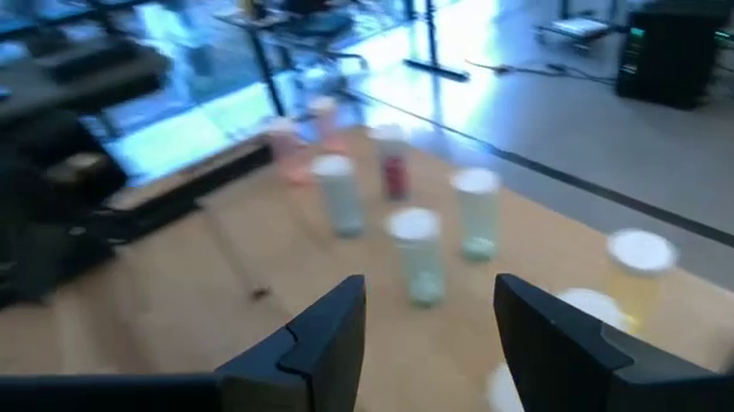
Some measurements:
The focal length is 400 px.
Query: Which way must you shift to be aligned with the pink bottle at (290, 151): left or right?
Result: left
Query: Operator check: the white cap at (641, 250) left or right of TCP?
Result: right
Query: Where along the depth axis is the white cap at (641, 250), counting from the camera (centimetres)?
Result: ~17.9 cm
